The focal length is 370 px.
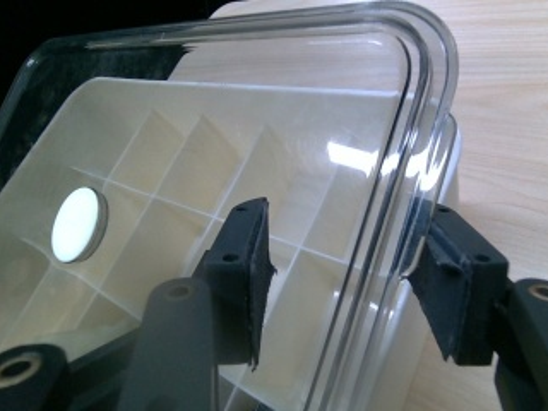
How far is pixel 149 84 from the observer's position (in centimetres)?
25.2

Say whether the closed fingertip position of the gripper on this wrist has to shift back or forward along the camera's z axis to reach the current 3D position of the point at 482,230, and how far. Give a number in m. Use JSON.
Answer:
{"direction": "forward", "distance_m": 0.069}

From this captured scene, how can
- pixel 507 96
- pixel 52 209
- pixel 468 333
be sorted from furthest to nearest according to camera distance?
pixel 52 209 → pixel 507 96 → pixel 468 333

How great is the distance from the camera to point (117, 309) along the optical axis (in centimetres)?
21.4

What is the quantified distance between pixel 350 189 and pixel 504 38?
154 mm

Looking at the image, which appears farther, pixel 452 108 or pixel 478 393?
pixel 452 108

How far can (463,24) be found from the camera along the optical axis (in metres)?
0.243

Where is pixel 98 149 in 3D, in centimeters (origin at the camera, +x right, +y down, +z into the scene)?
(-13.9, -4.5, 30.9)

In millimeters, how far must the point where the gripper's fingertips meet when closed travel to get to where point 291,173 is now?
129

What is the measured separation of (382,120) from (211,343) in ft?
0.408

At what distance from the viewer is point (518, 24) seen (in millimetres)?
222

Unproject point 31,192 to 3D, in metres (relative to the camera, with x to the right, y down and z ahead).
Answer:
(-0.179, -0.010, 0.290)

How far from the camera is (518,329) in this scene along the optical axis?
6.0 cm

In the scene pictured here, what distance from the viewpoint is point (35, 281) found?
29.1 centimetres

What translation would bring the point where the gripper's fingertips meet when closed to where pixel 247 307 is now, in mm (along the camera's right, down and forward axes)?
(-24, 14, -35)

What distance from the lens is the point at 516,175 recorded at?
184 mm

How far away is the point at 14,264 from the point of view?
11.29 inches

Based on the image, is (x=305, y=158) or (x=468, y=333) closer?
(x=468, y=333)

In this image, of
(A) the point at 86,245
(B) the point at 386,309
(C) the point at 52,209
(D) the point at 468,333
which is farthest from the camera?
(C) the point at 52,209

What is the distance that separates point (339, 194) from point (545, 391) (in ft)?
0.434

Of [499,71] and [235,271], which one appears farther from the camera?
[499,71]

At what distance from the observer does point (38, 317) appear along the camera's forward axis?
250mm

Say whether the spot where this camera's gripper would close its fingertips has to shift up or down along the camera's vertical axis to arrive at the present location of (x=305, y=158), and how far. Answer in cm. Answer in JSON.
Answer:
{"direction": "up", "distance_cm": 3.5}

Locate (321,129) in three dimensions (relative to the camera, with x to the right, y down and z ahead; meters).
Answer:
(0.025, -0.039, 0.191)

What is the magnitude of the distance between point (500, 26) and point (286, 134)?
15.9 cm

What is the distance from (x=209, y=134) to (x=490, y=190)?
17.6 centimetres

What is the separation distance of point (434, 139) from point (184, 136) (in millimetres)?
233
